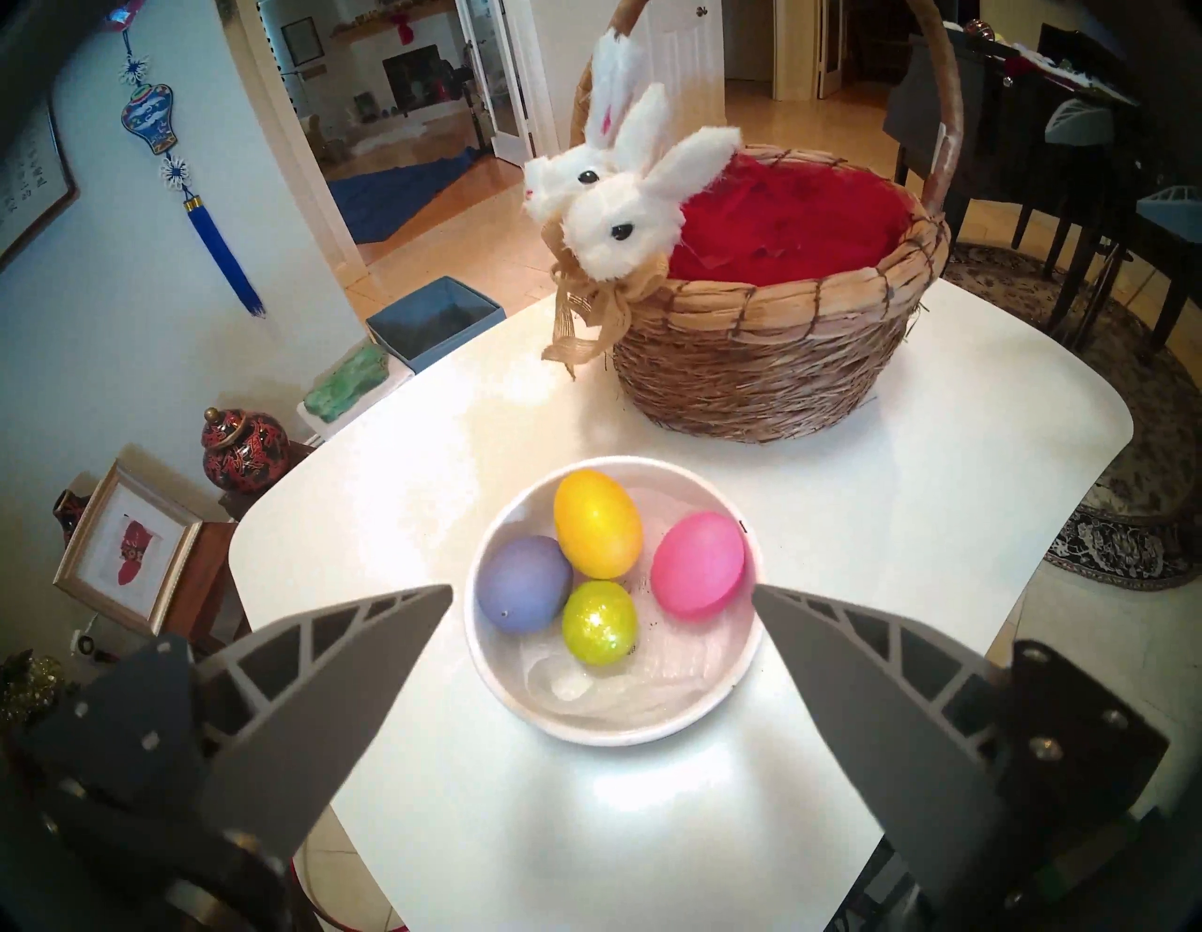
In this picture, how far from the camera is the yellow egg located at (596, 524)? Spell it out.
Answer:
two hundred six millimetres
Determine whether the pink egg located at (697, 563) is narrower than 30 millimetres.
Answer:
no
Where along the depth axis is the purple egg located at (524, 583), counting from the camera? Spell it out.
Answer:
two hundred one millimetres
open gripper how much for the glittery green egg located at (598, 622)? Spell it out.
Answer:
thirty-three millimetres
